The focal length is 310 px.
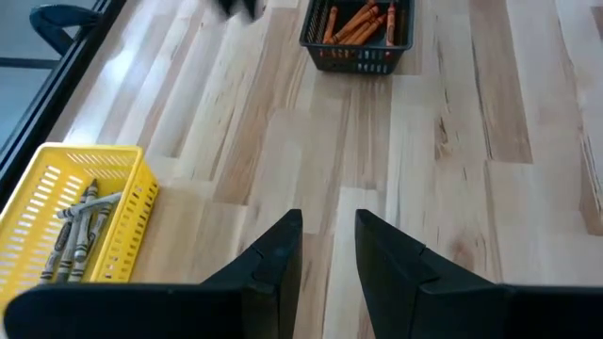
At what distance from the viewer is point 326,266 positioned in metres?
0.27

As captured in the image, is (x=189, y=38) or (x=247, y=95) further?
(x=189, y=38)

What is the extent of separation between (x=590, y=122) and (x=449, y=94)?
5.15 inches

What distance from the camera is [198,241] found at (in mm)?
293

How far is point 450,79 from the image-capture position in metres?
0.34

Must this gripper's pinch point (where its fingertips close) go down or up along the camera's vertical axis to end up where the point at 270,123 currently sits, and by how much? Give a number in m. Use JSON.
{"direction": "up", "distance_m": 0.073}

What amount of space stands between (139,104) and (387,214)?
32.1 centimetres

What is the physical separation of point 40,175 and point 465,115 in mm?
427

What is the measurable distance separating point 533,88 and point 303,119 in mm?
245

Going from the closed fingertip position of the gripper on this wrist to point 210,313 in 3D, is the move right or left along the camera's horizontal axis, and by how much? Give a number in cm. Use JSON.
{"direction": "left", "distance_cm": 2.1}

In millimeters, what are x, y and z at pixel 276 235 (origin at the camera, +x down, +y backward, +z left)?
(17, -81, 7)

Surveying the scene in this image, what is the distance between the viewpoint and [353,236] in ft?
0.91

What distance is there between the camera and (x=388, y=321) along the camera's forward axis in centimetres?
7.4

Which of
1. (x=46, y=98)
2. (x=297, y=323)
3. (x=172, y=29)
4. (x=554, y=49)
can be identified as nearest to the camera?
(x=297, y=323)

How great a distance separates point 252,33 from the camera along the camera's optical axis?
408 millimetres

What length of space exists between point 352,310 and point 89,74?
1.460ft

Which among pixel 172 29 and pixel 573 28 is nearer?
pixel 573 28

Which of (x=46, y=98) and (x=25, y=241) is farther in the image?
(x=46, y=98)

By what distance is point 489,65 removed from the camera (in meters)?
0.34

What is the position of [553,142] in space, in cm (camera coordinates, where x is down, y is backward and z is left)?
(-2.8, -29.0, -24.1)

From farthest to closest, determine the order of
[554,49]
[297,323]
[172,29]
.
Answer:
[172,29], [554,49], [297,323]

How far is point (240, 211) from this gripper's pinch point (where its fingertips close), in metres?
0.20

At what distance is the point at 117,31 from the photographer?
444mm

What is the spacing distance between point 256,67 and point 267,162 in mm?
136

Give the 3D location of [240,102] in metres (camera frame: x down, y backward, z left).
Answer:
(-0.082, -0.359, 0.074)

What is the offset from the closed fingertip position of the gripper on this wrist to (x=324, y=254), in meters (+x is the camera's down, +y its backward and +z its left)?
(0.055, -0.163, -0.009)

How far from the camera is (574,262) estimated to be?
24.5 cm
